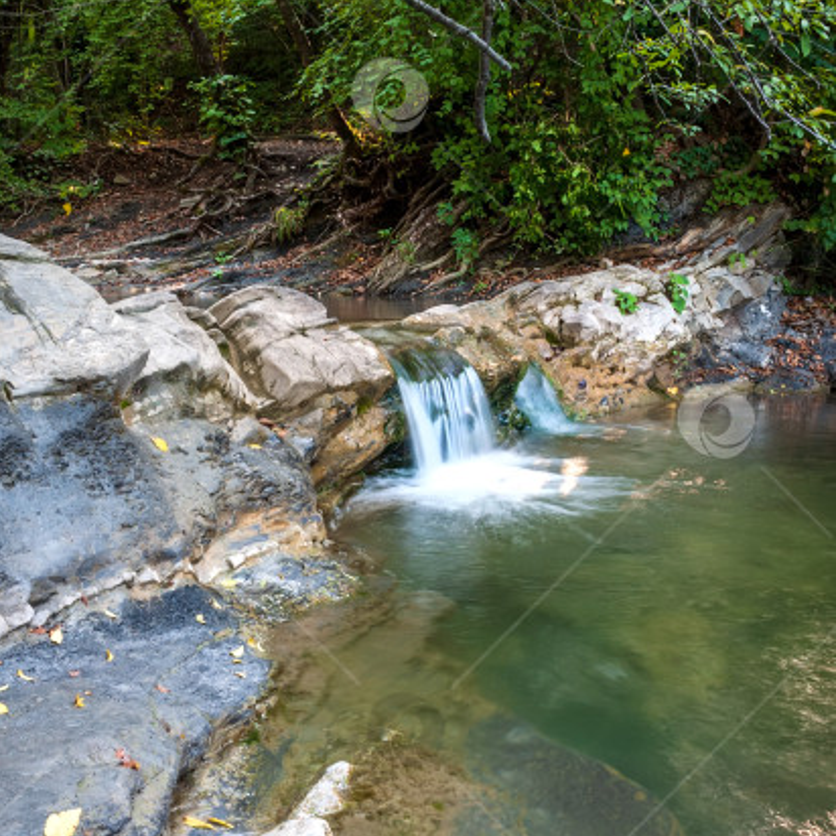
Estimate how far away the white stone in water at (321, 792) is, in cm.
342.2
